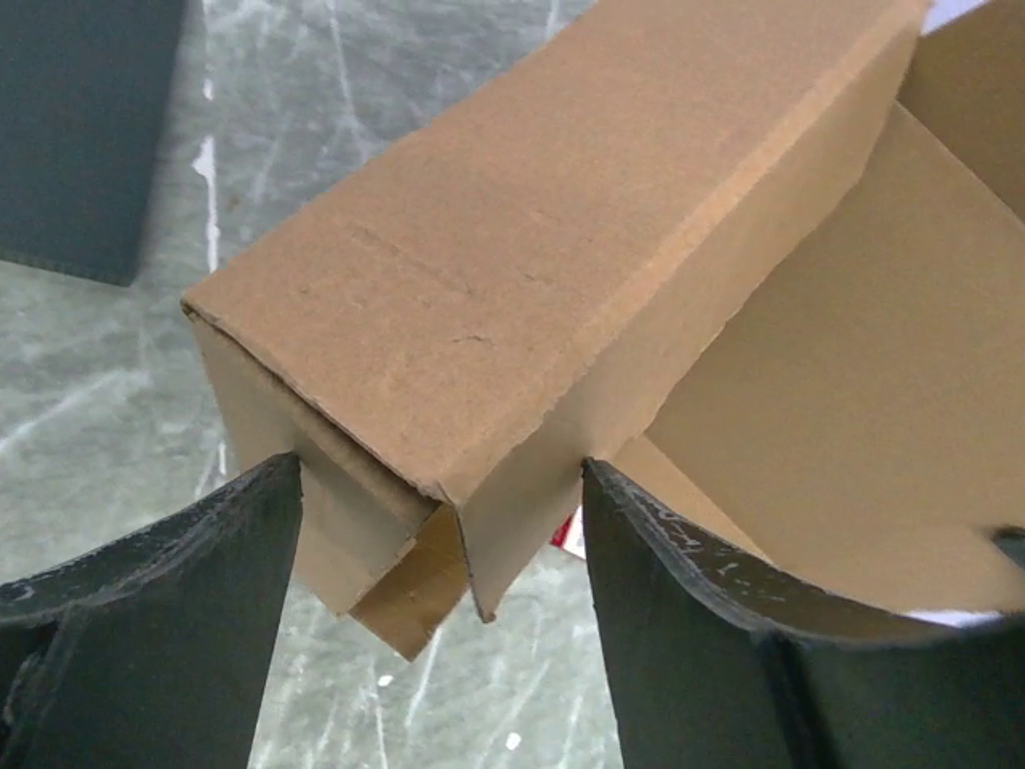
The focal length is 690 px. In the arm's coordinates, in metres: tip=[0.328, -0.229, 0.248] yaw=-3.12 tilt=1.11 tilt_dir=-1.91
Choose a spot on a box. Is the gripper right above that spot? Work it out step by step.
Box: pixel (454, 332)
Where the gripper would land: (440, 469)
Error right in the image ≈ -0.014 m, after correcting for the viewing angle (in raw pixels, the point is right of the landing spot)
Error up in the image ≈ 0.024 m
Image right, in the arm's axes = (cos(yaw), sin(yaw)) = (cos(-3.12), sin(-3.12)) = (-1.000, -0.022)
Image up, in the arm's axes = (-sin(yaw), cos(yaw)) = (0.022, -1.000)
Move = error right * image right + error up * image up = -0.014 * (-1.000, -0.022) + 0.024 * (0.022, -1.000) = (0.015, -0.024) m
Goal = tip + move = (0.328, -0.229) + (0.015, -0.024) = (0.343, -0.253) m
Distance to move = sqrt(0.015^2 + (-0.024)^2) = 0.028 m
Lined up (within 0.02 m)? 0.028 >= 0.02, so no
